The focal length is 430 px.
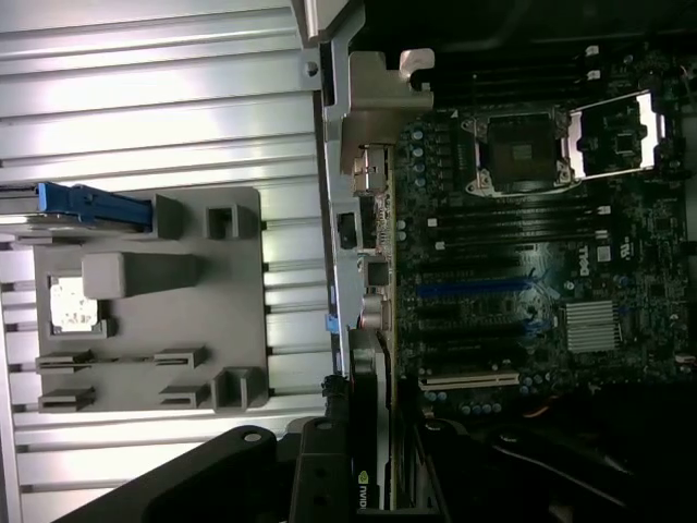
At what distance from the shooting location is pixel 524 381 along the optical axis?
377 millimetres

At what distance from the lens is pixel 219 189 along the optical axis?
1.325 feet

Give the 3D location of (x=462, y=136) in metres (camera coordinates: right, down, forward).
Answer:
(0.102, -0.115, 0.378)

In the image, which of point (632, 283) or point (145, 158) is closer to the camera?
point (632, 283)

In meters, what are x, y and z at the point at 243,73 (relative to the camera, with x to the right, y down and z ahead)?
(-0.098, -0.183, 0.403)

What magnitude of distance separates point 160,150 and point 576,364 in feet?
1.43

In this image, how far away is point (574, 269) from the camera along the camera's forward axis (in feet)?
1.25

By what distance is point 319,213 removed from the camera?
0.40m

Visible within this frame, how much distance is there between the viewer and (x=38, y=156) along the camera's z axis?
1.360 ft

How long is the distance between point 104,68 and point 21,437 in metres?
0.37

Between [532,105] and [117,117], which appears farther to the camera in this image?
[117,117]

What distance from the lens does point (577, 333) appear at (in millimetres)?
377

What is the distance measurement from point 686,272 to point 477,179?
8.10 inches

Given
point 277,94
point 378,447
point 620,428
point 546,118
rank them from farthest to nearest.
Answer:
1. point 277,94
2. point 546,118
3. point 620,428
4. point 378,447

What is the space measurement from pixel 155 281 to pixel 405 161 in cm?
22.9

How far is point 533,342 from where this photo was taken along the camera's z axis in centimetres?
38.3

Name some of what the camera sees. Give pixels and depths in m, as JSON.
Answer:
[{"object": "gpu", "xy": [365, 425], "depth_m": 0.137}]

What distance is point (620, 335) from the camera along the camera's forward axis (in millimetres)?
376
